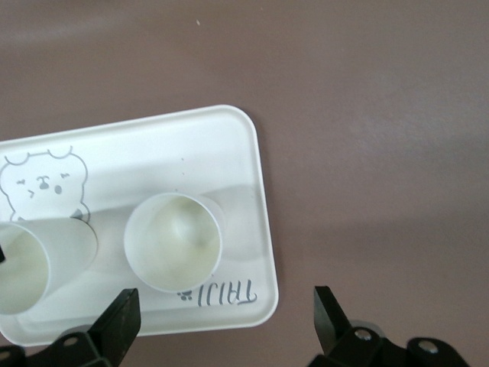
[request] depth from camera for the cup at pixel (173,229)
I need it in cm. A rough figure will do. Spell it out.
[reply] thirty-one centimetres
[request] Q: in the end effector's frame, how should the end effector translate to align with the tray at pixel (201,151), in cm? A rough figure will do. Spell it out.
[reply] three centimetres to the left, eight centimetres up
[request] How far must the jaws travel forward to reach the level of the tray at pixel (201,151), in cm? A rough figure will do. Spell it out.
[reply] fifteen centimetres
